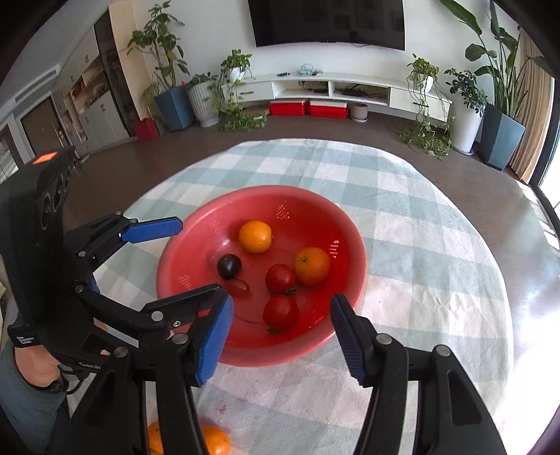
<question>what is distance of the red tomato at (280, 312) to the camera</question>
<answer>About 18.1cm.</answer>
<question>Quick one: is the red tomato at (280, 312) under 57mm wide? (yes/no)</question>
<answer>Yes.</answer>
